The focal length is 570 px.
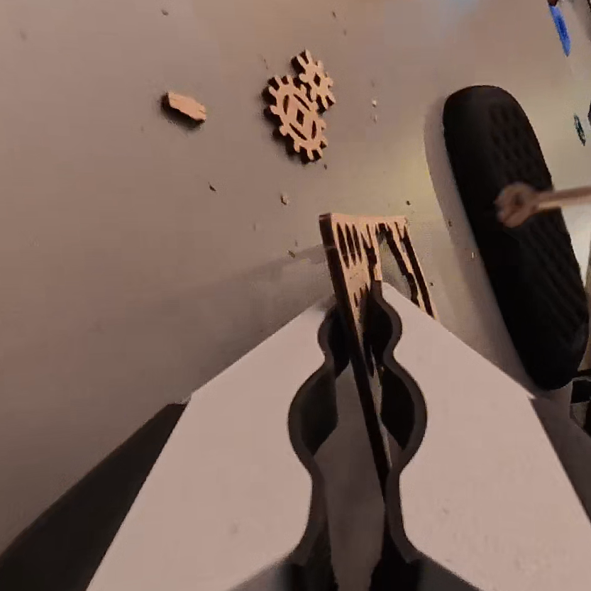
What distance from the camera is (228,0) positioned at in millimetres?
193

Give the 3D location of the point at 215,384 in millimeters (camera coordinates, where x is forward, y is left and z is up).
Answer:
(101, 13, -16)

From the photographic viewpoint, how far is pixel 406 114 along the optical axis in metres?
0.276

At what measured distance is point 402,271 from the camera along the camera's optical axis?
183mm

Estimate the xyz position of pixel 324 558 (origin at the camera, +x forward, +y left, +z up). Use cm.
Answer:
(7.6, -0.4, -3.7)

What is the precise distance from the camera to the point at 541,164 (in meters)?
0.369

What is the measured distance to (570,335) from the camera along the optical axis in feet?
1.098

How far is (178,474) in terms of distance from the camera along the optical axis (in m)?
0.083

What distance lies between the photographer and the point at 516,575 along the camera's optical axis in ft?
0.205

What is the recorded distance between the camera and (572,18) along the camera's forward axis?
933 mm

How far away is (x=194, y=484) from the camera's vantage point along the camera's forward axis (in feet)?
0.265
